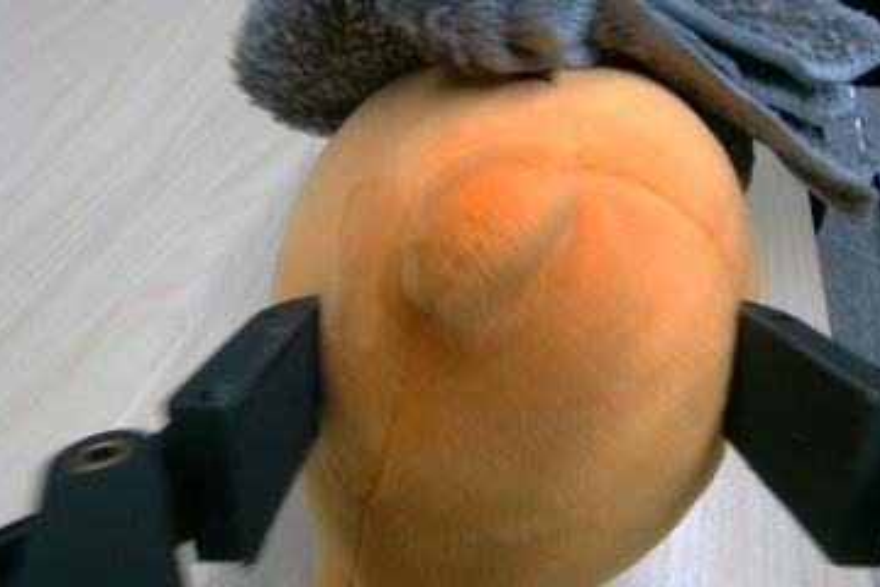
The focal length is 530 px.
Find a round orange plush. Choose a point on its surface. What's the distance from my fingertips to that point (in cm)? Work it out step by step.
Where the fingertips would meet: pixel (514, 328), depth ≈ 11.4 cm
Round orange plush: pixel (517, 243), depth ≈ 6.8 cm
Ahead = object depth - fingertip depth = 6.8 - 11.4 = -4.6 cm
Right of the fingertips ≈ -0.4 cm
Down from the fingertips ≈ -1.4 cm
Straight-line distance = √(ahead² + right² + down²) = √((-4.6)² + (-0.4)² + (-1.4)²) = 4.8 cm
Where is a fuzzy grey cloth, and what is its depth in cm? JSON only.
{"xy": [761, 59], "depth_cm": 11.7}
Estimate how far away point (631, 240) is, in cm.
7.6
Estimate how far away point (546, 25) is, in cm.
9.9
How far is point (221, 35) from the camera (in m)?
0.312
